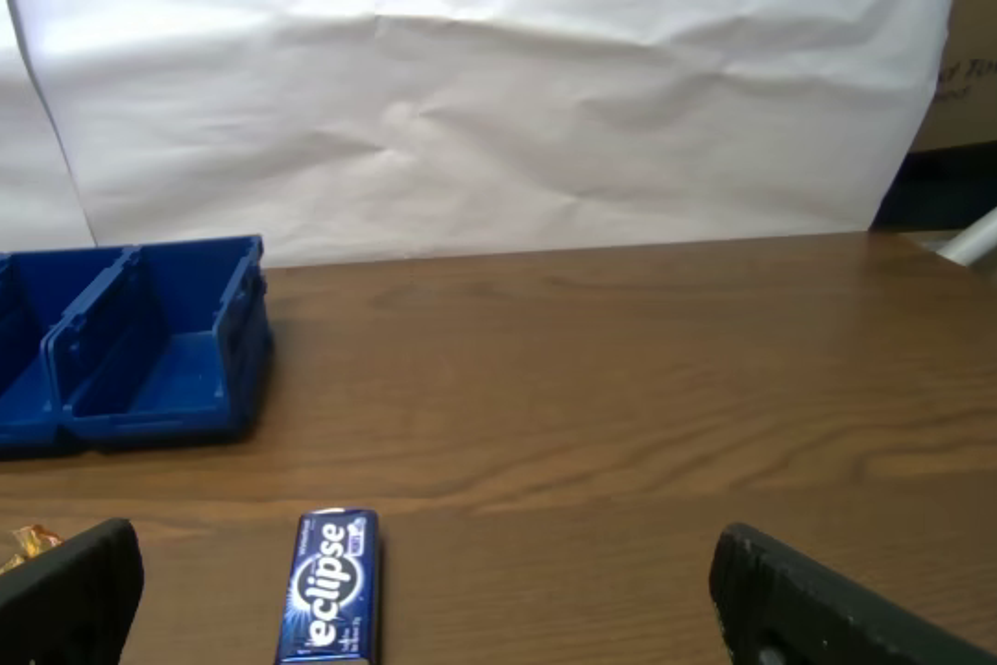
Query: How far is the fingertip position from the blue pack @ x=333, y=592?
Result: That's about 7.1 in.
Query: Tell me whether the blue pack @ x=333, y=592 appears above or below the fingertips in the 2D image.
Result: In the 2D image, the blue pack @ x=333, y=592 is below the fingertips.
